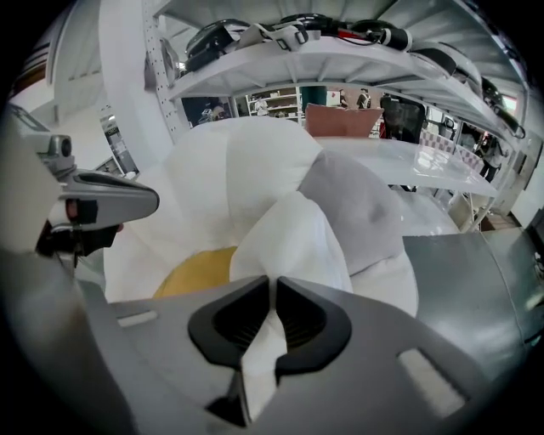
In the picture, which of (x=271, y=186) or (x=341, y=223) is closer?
(x=341, y=223)

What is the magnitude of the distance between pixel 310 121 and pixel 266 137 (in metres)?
0.761

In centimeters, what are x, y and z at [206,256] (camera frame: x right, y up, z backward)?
(-21.9, -13.0, -37.5)

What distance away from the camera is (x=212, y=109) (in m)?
0.960

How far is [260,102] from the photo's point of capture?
10.600ft

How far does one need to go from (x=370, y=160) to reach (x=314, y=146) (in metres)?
0.371

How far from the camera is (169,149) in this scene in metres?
0.402

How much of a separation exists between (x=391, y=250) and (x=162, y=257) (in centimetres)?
58.6

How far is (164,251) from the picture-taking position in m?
0.323

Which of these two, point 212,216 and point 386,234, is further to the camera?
point 212,216

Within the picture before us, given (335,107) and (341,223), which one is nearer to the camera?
(341,223)

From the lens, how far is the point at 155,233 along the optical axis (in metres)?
0.307

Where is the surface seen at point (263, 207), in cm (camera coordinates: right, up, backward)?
(-2.5, 1.8, -29.2)

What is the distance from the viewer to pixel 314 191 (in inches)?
9.79

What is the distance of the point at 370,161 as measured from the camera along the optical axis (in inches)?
17.04

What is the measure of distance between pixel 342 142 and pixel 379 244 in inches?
28.21

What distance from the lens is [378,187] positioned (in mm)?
195

